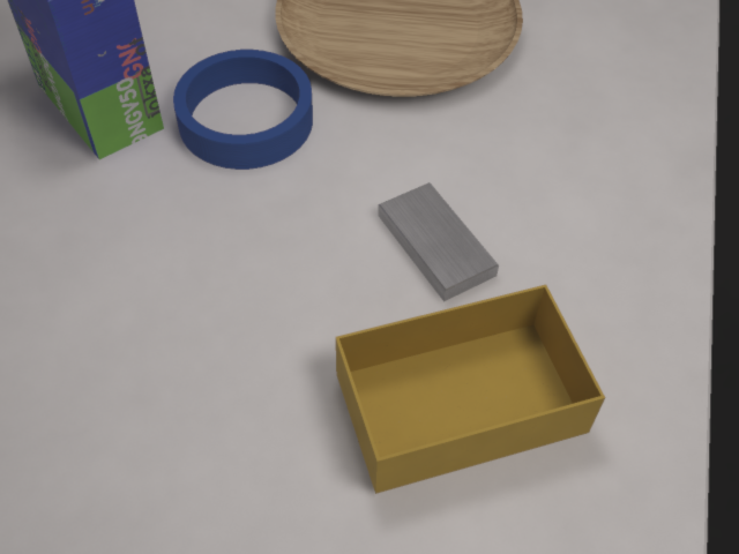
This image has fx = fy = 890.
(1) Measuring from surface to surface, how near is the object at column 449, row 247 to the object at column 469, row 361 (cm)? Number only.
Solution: 3
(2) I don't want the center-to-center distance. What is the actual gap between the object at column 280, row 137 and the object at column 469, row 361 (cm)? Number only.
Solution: 17
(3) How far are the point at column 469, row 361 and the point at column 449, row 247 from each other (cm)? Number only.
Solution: 7
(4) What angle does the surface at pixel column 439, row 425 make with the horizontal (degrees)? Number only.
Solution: 0
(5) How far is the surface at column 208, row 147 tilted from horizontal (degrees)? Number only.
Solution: 90
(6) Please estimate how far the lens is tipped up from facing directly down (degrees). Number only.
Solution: 36
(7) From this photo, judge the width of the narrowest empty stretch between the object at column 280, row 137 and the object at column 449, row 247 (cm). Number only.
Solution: 8
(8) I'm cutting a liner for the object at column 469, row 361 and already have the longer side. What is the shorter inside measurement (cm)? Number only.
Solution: 7
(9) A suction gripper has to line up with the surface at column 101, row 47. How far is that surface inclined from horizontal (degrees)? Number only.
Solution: 90
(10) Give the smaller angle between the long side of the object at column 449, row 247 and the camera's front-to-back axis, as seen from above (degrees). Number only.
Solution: 31
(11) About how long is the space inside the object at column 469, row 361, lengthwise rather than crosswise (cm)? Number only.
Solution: 12
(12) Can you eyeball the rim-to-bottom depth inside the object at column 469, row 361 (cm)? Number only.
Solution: 4
